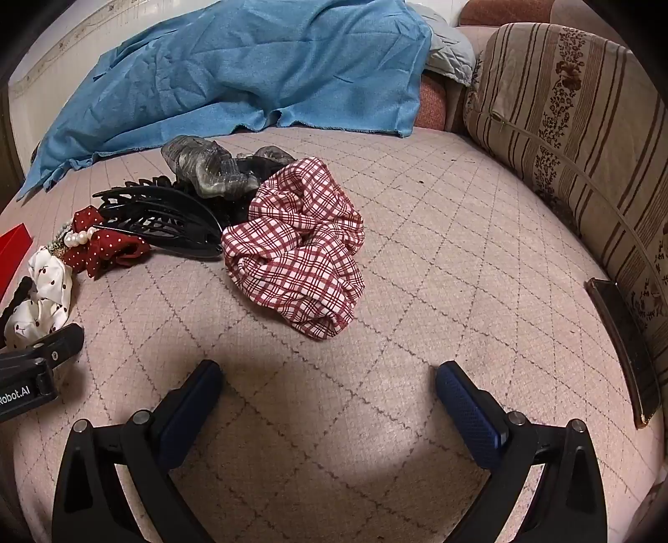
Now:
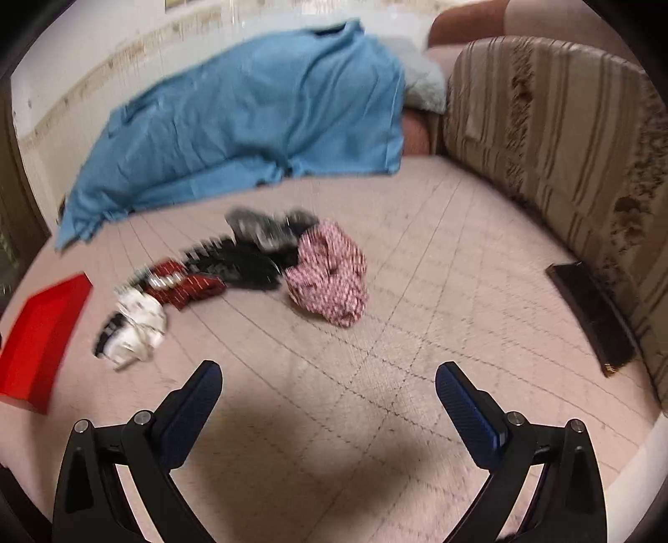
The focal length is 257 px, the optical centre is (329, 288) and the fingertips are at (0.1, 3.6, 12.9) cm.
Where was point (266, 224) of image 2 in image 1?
[211, 155]
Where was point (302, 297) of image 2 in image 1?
[245, 278]
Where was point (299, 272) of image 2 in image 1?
[245, 234]
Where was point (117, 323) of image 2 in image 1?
[24, 292]
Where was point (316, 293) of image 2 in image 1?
[270, 273]
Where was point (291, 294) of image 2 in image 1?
[229, 271]
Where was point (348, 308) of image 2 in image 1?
[326, 308]
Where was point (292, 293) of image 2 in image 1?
[230, 268]
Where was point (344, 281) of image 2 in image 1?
[324, 257]
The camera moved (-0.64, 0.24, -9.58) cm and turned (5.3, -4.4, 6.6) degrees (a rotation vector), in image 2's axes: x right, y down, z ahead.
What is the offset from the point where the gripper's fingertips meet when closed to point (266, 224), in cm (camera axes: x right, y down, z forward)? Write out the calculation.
In image 1: (211, 155)
Lens distortion: too large to triangulate
Depth ≈ 23.7 cm
Right of the camera ≈ -6.1 cm
Down from the camera ≈ -6.1 cm
Offset = (right, down, depth) − fingertips = (-6.1, -6.1, 23.7) − (0.1, 3.6, 12.9) = (-6.2, -9.7, 10.8) cm
Would the fingertips close on that exact spot? no
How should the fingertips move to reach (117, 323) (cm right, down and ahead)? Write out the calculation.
In image 1: (24, 292)
Lens distortion: too large to triangulate
Depth ≈ 19.0 cm
Right of the camera ≈ -21.2 cm
Down from the camera ≈ 3.5 cm
Offset = (right, down, depth) − fingertips = (-21.2, 3.5, 19.0) − (0.1, 3.6, 12.9) = (-21.3, -0.1, 6.1) cm
Would the fingertips close on that exact spot? no
